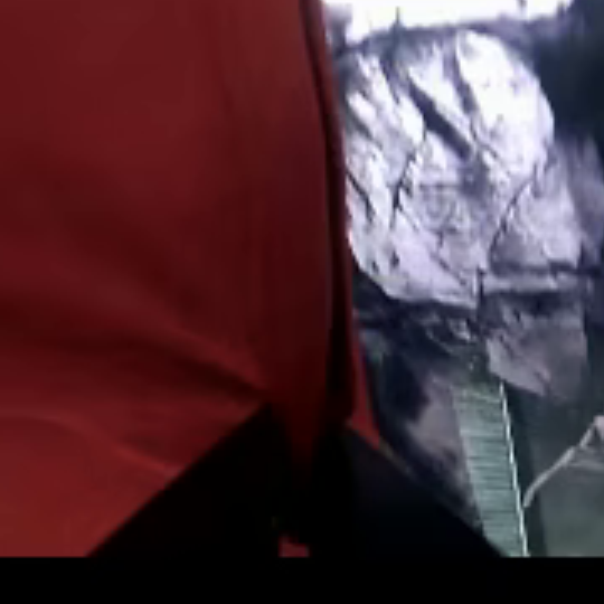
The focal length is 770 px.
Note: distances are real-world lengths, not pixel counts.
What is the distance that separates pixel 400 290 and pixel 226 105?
7.4 centimetres

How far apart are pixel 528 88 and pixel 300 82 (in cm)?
5.7

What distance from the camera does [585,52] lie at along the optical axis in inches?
7.43

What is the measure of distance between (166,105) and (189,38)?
1.8 cm

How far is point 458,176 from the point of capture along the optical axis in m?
0.21

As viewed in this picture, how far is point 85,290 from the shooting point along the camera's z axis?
0.726 feet

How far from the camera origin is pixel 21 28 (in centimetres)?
19.0

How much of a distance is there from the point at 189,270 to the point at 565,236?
0.343ft

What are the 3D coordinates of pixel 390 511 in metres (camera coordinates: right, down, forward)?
(0.013, 0.030, 0.109)

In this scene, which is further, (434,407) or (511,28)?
(434,407)

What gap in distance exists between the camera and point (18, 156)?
205 millimetres

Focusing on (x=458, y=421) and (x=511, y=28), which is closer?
(x=511, y=28)

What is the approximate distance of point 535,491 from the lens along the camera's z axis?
0.882ft

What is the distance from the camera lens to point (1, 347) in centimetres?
23.1

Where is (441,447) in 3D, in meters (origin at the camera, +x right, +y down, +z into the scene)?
(0.047, 0.049, 0.261)

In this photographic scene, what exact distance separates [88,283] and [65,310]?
0.038 feet

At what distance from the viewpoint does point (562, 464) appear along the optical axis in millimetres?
261

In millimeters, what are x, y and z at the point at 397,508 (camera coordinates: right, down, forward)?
(14, 30, 110)

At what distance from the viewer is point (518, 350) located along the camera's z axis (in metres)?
0.24

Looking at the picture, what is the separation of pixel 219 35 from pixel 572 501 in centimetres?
19.4
